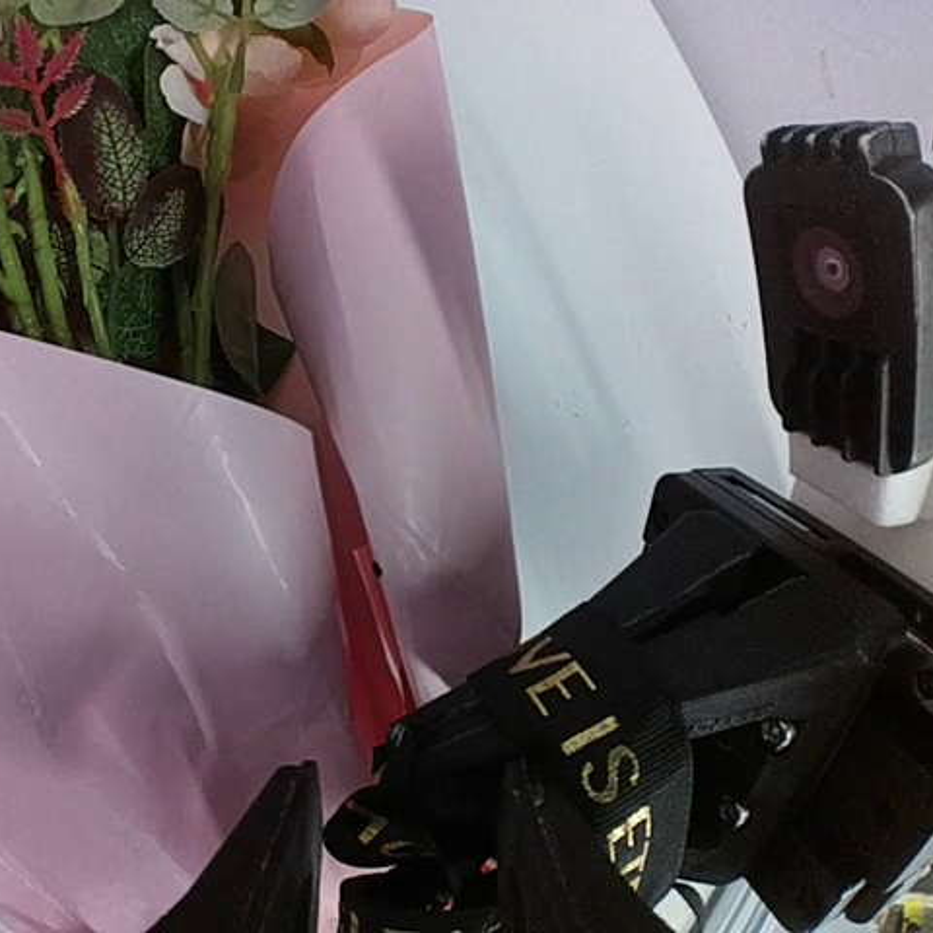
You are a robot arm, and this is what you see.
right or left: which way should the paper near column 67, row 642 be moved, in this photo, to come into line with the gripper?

right

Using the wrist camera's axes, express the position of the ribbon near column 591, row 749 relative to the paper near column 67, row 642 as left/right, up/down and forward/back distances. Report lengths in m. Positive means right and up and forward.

+0.081, -0.012, -0.007

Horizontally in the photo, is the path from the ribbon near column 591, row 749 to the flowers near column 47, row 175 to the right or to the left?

left

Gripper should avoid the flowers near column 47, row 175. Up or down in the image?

down

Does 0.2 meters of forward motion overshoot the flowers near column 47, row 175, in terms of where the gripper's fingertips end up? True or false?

true

